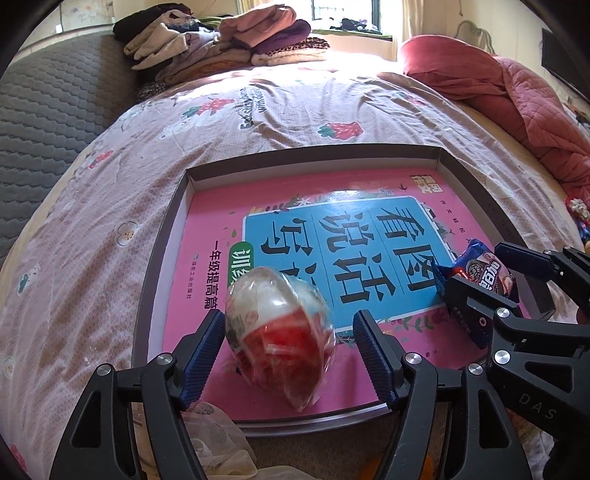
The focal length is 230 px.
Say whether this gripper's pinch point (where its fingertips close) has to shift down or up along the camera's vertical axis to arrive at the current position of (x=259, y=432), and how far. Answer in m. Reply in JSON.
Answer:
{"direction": "down", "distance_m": 0.043}

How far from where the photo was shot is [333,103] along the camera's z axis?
0.353m

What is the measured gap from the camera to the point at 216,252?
17.6 cm

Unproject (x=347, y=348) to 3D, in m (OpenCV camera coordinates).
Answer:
(0.033, 0.056, 0.124)

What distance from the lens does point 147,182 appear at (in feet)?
0.825

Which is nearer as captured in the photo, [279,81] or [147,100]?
[279,81]

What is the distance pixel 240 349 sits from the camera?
95mm

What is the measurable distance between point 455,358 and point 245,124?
0.389 m

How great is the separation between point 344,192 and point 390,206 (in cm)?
4.5

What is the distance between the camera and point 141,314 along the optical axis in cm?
11.8

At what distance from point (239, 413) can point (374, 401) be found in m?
0.077

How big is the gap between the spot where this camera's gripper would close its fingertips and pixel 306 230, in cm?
7.4

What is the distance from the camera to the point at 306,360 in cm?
8.9

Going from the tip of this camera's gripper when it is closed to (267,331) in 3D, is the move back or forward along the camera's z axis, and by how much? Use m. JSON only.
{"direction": "back", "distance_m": 0.042}

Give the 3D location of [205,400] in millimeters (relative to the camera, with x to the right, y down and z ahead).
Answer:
(-51, 87, 108)

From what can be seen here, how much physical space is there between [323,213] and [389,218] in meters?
0.058

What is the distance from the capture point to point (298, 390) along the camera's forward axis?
90 millimetres

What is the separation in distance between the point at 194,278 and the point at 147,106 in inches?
27.77

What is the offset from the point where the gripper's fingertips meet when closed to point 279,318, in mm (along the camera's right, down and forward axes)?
(-5, -8, -39)

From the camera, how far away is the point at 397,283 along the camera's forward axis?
14.6 centimetres

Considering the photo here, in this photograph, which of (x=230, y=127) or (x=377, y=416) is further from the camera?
(x=230, y=127)

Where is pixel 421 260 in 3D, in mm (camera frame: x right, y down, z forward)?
(100, 5, 156)

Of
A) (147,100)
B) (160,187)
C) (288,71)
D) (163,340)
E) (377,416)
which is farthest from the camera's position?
(147,100)

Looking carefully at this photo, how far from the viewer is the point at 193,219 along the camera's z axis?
0.656 ft

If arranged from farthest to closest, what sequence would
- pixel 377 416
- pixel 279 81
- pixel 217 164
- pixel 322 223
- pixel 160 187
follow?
pixel 279 81 → pixel 160 187 → pixel 217 164 → pixel 322 223 → pixel 377 416

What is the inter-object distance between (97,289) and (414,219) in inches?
11.99

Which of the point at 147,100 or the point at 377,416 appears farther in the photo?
the point at 147,100
